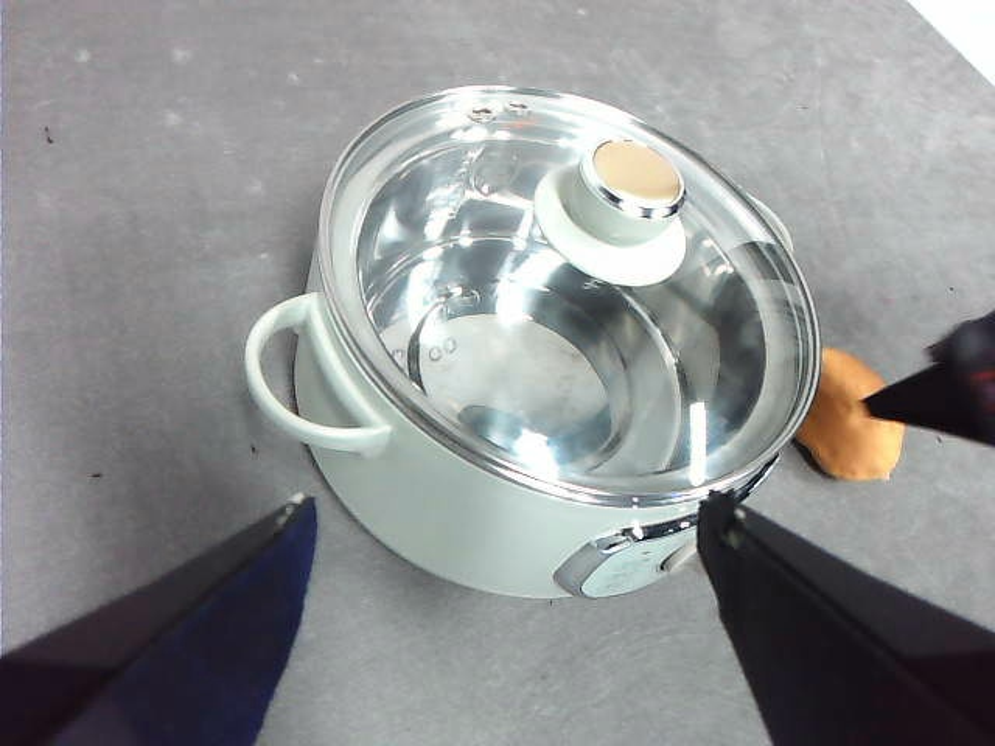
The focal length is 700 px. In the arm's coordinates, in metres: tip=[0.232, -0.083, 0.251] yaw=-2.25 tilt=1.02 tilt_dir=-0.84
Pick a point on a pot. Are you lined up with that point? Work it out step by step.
Pot: at (404, 482)
Spot straight below the gripper: below the image
Gap right in the image ~ -0.008 m
Gap up in the image ~ 0.083 m
Image right, in the arm's axes = (cos(yaw), sin(yaw)) = (cos(-2.25), sin(-2.25)) = (-0.628, -0.778)
Image up, in the arm's axes = (-sin(yaw), cos(yaw)) = (0.778, -0.628)
Move = gap right * image right + gap up * image up = -0.008 * (-0.628, -0.778) + 0.083 * (0.778, -0.628) = (0.070, -0.046) m
Target = tip + move = (0.232, -0.083) + (0.070, -0.046) = (0.302, -0.129) m
Length of the move = sqrt(0.070**2 + (-0.046)**2) = 0.084 m
Lined up (within 0.02 m)? 0.084 >= 0.02, so no
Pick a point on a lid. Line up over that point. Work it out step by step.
Lid: at (468, 311)
Spot straight below the gripper: below the image
Gap right in the image ~ 0.025 m
Gap up in the image ~ 0.238 m
Image right, in the arm's axes = (cos(yaw), sin(yaw)) = (cos(-2.25), sin(-2.25)) = (-0.628, -0.778)
Image up, in the arm's axes = (-sin(yaw), cos(yaw)) = (0.778, -0.628)
Move = gap right * image right + gap up * image up = 0.025 * (-0.628, -0.778) + 0.238 * (0.778, -0.628) = (0.169, -0.169) m
Target = tip + move = (0.232, -0.083) + (0.169, -0.169) = (0.401, -0.252) m
Length of the move = sqrt(0.169**2 + (-0.169)**2) = 0.239 m
Lined up to begin with (within 0.02 m)? 0.239 >= 0.02, so no
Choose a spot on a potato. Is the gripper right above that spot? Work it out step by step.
Potato: at (849, 420)
Spot straight below the gripper: below the image
Gap right in the image ~ 0.271 m
Gap up in the image ~ 0.189 m
Image right, in the arm's axes = (cos(yaw), sin(yaw)) = (cos(-2.25), sin(-2.25)) = (-0.628, -0.778)
Image up, in the arm's axes = (-sin(yaw), cos(yaw)) = (0.778, -0.628)
Move = gap right * image right + gap up * image up = 0.271 * (-0.628, -0.778) + 0.189 * (0.778, -0.628) = (-0.023, -0.330) m
Target = tip + move = (0.232, -0.083) + (-0.023, -0.330) = (0.209, -0.413) m
Length of the move = sqrt((-0.023)**2 + (-0.330)**2) = 0.331 m
Lined up (within 0.02 m)? 0.331 >= 0.02, so no
